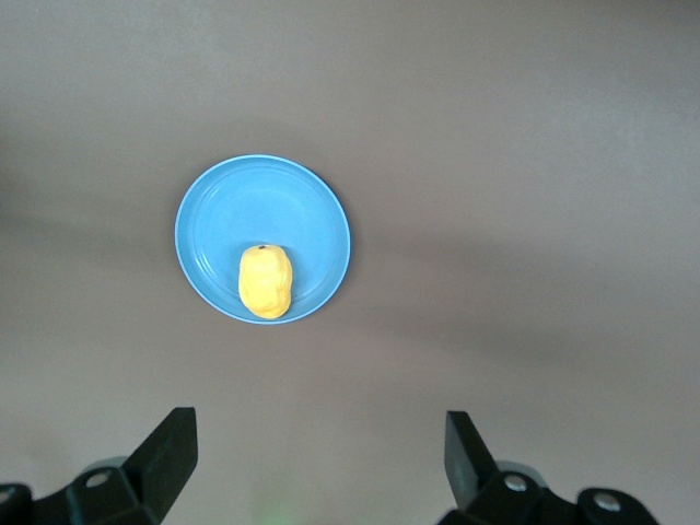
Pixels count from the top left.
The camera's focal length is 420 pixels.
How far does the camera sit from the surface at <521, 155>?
474 mm.
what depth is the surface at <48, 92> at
454 mm.
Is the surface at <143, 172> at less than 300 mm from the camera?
No.
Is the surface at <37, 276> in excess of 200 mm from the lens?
Yes.
